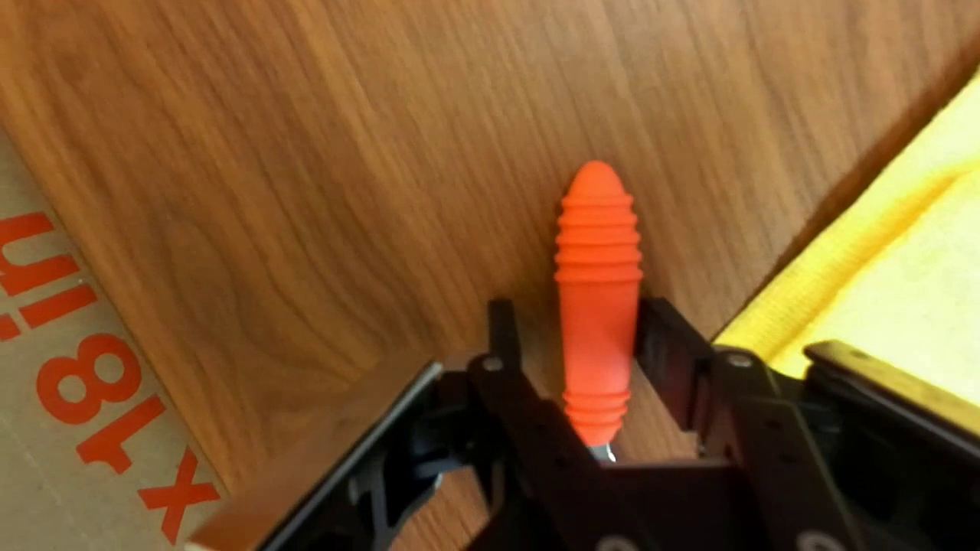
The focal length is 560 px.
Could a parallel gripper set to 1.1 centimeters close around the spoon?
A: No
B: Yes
A
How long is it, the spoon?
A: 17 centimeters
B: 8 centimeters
B
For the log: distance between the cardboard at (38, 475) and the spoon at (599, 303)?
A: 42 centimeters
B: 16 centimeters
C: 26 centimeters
B
